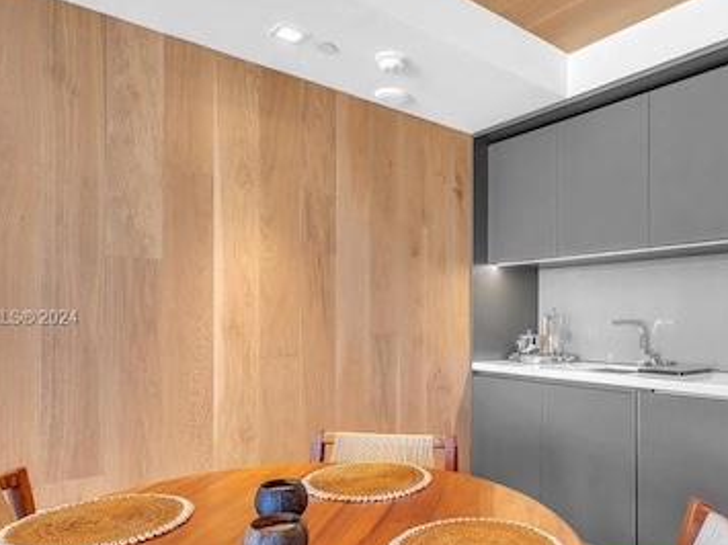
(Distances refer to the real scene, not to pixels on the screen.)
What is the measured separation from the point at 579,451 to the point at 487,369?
79 centimetres

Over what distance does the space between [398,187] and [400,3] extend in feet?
3.47

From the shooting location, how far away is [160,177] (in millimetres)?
2467

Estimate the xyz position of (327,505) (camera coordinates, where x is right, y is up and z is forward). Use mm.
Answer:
(-81, -569, 1338)

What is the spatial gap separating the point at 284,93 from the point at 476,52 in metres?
0.93

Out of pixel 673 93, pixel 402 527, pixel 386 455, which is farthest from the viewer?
pixel 673 93

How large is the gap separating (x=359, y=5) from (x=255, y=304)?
132 cm

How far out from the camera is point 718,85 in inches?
88.7

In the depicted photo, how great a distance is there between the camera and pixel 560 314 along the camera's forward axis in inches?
139

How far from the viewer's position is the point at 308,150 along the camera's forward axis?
9.35ft

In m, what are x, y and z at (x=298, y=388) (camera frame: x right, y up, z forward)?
(-0.29, -0.57, 2.72)

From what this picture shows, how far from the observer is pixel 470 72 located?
8.69 ft

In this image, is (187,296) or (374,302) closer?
(187,296)

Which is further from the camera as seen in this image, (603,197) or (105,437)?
(603,197)

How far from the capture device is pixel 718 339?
2.63 m

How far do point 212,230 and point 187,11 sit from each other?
830 mm

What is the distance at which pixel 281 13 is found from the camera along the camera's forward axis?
90.1 inches

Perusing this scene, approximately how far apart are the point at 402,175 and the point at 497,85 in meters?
0.72

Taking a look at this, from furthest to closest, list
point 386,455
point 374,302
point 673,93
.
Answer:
point 374,302
point 673,93
point 386,455

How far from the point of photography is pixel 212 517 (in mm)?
1293

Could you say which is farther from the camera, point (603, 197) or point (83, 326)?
point (603, 197)

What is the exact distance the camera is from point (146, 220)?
243 cm

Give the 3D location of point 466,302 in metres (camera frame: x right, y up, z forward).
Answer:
(0.66, -0.19, 3.39)
